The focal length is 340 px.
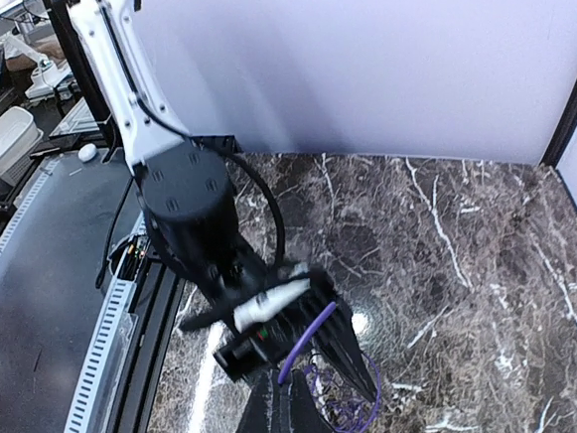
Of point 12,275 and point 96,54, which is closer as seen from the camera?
point 96,54

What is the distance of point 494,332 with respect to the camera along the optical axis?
394mm

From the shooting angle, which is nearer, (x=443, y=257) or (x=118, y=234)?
(x=443, y=257)

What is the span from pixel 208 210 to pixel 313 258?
0.32 m

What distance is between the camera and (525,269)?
446mm

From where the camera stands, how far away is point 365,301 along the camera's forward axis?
44.7 centimetres

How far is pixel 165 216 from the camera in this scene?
20.0cm

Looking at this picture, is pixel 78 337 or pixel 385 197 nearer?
pixel 78 337

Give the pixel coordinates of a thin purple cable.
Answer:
(307, 334)

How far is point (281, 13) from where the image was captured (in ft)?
1.58

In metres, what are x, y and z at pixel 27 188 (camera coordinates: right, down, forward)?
(-0.644, -0.068, 0.667)

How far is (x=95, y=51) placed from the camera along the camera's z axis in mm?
255

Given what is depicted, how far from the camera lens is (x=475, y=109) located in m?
0.58

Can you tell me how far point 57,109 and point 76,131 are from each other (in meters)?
0.44

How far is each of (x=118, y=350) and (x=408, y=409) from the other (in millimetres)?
394

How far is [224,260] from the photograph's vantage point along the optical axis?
0.26m

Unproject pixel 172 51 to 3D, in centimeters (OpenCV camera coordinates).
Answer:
(-21.2, -30.3, 54.9)

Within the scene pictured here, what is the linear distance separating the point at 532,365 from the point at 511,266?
0.530ft
